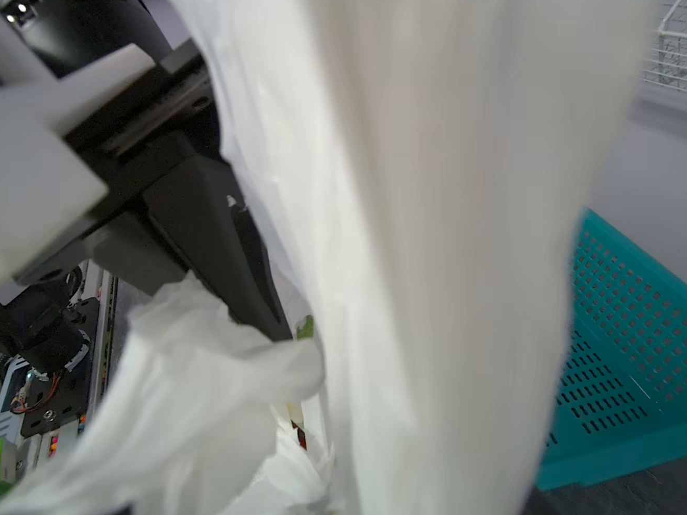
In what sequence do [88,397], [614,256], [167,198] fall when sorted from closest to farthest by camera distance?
[167,198], [614,256], [88,397]

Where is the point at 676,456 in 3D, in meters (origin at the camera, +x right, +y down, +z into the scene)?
(0.229, 0.129, 0.258)

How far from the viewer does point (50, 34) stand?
105 millimetres

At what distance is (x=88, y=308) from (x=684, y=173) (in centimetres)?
84.3

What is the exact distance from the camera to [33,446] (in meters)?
0.415

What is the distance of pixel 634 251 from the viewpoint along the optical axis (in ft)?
1.278

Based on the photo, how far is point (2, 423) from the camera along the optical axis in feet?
1.436

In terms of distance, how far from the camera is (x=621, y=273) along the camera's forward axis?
1.321ft

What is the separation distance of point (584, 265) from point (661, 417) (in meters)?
0.161

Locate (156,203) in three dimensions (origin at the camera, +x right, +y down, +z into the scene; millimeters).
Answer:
(-57, -16, 104)

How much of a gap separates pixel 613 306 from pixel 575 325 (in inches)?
1.92

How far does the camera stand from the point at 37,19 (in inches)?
4.12

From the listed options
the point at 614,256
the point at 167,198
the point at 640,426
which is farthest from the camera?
the point at 614,256

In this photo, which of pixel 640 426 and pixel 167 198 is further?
pixel 640 426

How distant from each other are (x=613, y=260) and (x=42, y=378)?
0.729m

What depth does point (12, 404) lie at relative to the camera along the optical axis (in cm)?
45.1

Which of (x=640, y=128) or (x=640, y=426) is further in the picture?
(x=640, y=128)

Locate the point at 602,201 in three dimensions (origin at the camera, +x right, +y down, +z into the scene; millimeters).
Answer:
(386, -80, 535)

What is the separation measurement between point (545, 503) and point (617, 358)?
442 mm

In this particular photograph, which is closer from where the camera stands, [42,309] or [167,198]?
[167,198]

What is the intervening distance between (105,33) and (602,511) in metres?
0.467

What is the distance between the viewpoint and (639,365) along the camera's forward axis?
0.394 m

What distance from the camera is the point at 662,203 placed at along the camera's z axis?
18.38 inches
